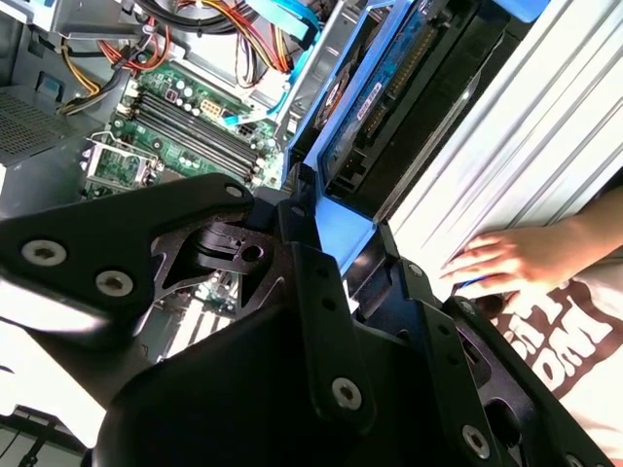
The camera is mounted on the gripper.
(1) Could you estimate how far the surface at (x=602, y=151) is from the camera in meters? Answer in JSON.
Solution: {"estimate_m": 0.425}
(2) Which one's nearer, the surface at (x=138, y=85) or the surface at (x=371, y=347)? Answer in JSON.
Solution: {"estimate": "surface at (x=371, y=347)"}
(3) Which one is farther, camera-wise: the surface at (x=158, y=110) or the surface at (x=408, y=312)? Answer in JSON.
Solution: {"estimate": "surface at (x=158, y=110)"}
